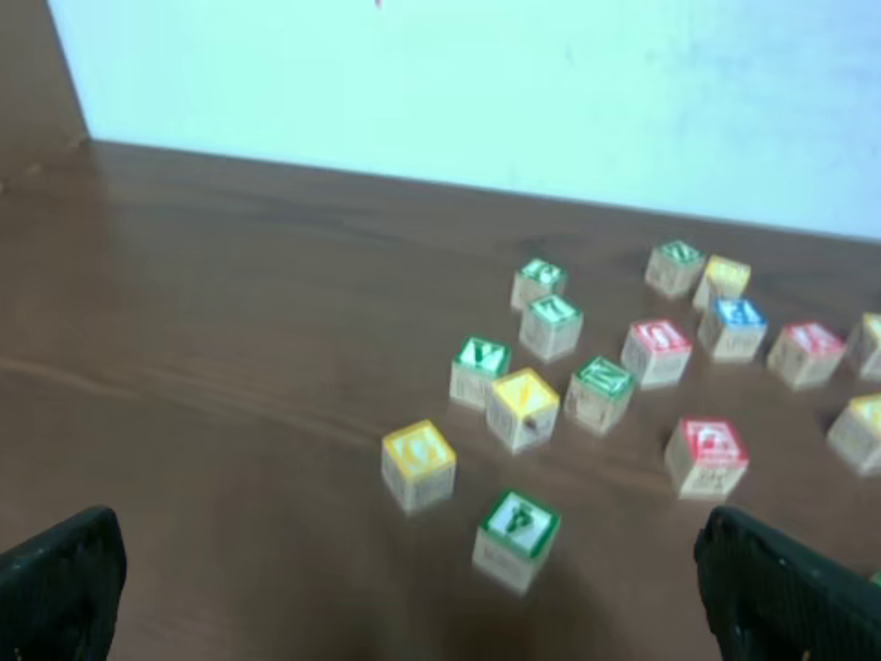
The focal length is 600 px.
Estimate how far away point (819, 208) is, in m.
0.552
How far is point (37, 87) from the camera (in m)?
0.617
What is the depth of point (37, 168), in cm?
62.9
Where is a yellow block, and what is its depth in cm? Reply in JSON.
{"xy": [421, 450], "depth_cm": 31.3}
